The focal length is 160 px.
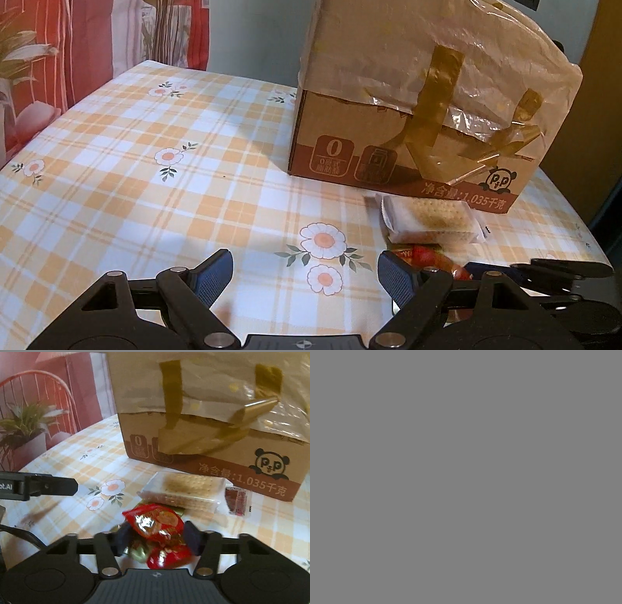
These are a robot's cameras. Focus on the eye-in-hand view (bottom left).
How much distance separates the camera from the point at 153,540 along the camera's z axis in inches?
4.59

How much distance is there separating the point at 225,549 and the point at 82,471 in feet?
0.948

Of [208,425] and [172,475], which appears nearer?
[208,425]

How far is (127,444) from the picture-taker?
0.281 meters

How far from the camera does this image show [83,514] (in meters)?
0.201

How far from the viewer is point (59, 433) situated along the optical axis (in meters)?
0.506

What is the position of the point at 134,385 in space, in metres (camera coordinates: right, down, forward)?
(-0.029, -0.131, 0.200)

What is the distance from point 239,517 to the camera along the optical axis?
16.4 centimetres

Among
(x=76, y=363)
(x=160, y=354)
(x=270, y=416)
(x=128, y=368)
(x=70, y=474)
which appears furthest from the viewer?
(x=76, y=363)

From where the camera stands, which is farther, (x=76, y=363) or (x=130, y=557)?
(x=76, y=363)

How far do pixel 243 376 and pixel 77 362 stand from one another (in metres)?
0.598

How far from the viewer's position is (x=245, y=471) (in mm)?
181

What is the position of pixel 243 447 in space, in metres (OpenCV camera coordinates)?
(0.105, -0.037, 0.167)

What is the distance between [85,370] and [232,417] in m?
0.598

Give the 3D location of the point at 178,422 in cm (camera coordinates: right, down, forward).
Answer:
(2.9, -7.0, 19.5)

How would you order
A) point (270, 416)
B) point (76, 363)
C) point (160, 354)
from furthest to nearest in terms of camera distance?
point (76, 363) → point (160, 354) → point (270, 416)

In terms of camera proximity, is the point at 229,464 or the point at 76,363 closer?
the point at 229,464

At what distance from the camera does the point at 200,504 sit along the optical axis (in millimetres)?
164

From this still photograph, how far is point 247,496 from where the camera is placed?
186 millimetres

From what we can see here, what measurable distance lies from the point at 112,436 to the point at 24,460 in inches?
13.26

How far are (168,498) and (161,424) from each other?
0.342ft

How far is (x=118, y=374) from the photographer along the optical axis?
0.662 ft

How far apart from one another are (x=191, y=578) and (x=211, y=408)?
0.166 m
